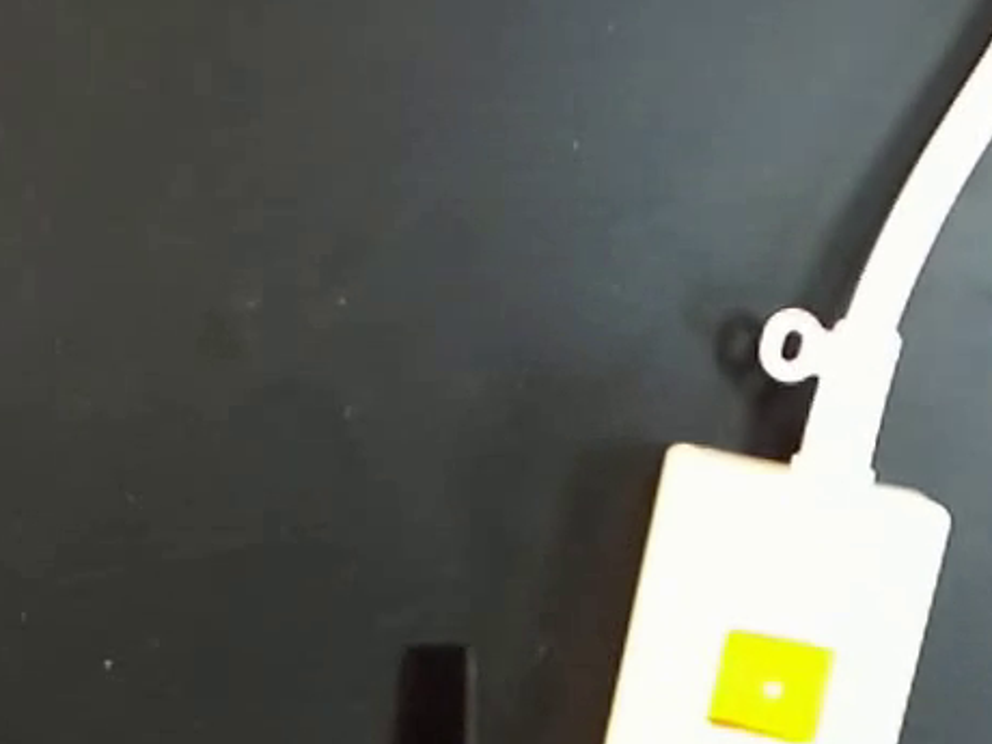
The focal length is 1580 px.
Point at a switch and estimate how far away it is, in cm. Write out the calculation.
Pixel: (768, 686)
Endpoints: (718, 674), (821, 698)
Apparent size = sqrt((821 - 718)^2 + (698 - 674)^2) = 106 px
Physical size ≈ 2.1 cm
Distance from the camera = focal length * physical size / apparent size = 1580 * 2.1 / 106 = 31.3 cm
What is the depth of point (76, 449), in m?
0.33
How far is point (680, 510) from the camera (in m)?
0.32
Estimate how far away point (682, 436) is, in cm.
32.8
